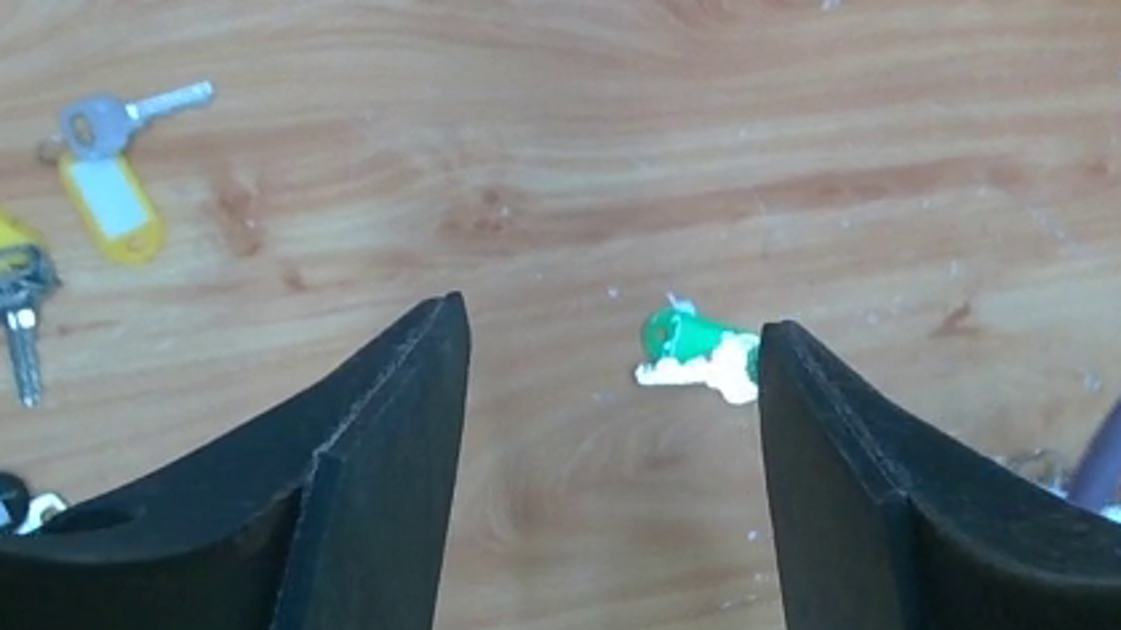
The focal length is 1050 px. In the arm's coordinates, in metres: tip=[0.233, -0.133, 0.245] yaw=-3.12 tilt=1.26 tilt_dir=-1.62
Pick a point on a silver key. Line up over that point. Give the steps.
Silver key: pixel (12, 278)
Going straight down, the gripper lands at: (454, 503)
Error right in the image ≈ -0.154 m
Error up in the image ≈ 0.063 m
Image right, in the arm's axes = (cos(yaw), sin(yaw)) = (cos(-3.12), sin(-3.12)) = (-1.000, -0.022)
Image up, in the arm's axes = (-sin(yaw), cos(yaw)) = (0.022, -1.000)
Move = error right × image right + error up × image up = -0.154 × (-1.000, -0.022) + 0.063 × (0.022, -1.000) = (0.155, -0.060) m
Goal = tip + move = (0.233, -0.133) + (0.155, -0.060) = (0.388, -0.193) m
Length of the move = √(0.155² + (-0.060)²) = 0.166 m
Already lined up (within 0.02 m)? 0.166 ≥ 0.02, so no
